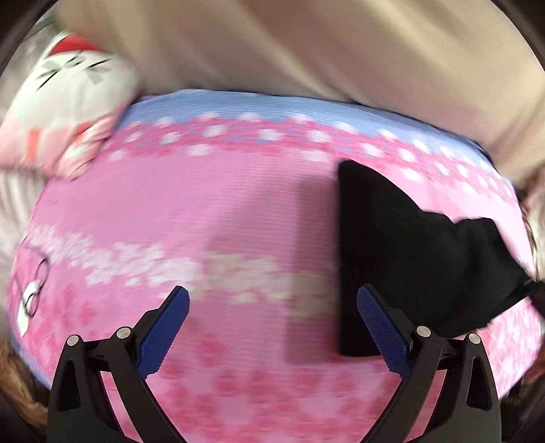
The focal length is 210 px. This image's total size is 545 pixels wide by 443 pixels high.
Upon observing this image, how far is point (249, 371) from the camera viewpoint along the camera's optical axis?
0.17 meters

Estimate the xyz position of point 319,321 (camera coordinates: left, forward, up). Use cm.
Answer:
(-4.6, 20.1, -9.5)

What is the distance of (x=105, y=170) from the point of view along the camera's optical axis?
0.29 meters

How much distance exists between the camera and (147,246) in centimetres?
22.9

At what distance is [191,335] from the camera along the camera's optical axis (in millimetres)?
185

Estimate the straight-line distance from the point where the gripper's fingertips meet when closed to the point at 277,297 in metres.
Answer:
0.09

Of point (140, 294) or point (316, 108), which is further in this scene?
point (316, 108)

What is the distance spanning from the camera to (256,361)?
0.586ft

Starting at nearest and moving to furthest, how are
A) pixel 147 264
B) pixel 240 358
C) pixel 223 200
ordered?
1. pixel 240 358
2. pixel 147 264
3. pixel 223 200

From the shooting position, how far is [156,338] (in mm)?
70

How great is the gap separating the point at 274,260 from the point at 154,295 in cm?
14.2

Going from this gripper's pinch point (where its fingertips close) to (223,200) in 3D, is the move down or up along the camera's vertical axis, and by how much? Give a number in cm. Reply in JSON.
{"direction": "up", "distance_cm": 7.2}

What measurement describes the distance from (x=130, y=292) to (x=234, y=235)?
0.15 m

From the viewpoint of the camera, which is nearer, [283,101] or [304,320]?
[304,320]

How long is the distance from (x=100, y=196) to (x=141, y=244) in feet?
0.49

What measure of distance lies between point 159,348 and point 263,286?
14.7 centimetres

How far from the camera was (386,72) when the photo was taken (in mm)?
267

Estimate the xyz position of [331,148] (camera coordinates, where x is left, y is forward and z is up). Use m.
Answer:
(-0.098, 0.336, 0.139)

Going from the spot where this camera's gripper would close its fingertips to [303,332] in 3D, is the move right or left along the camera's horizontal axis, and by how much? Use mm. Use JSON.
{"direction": "right", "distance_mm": 29}

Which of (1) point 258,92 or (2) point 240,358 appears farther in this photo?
(1) point 258,92

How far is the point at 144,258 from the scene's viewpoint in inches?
8.73

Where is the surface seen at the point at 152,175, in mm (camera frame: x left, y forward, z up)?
(193, 288, 84)

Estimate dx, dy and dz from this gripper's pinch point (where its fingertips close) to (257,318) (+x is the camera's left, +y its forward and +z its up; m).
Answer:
(0.017, 0.066, -0.053)

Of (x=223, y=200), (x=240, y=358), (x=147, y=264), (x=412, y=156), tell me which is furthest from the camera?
(x=412, y=156)

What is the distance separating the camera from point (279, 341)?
188 millimetres

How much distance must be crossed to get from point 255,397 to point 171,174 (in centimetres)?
31.3

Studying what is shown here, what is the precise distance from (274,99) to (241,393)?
505 mm
